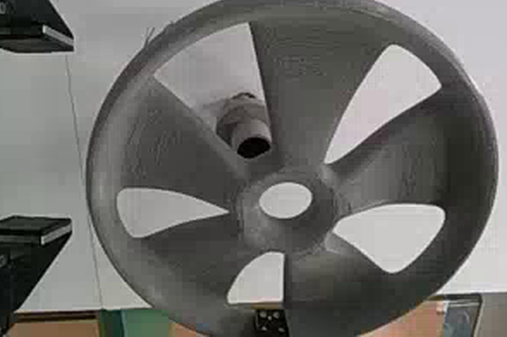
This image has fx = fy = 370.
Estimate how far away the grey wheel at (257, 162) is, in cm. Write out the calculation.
Actual size ≈ 26.9 cm
Endpoints: (88, 162), (495, 162)
Size in pixels = 495 − 88 = 407 px
Depth = focal length × actual size ÷ size in pixels = 370 × 26.9 ÷ 407 = 24.5 cm
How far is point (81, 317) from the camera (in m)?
1.300
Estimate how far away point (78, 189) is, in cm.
46.2
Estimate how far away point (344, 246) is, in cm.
30.6
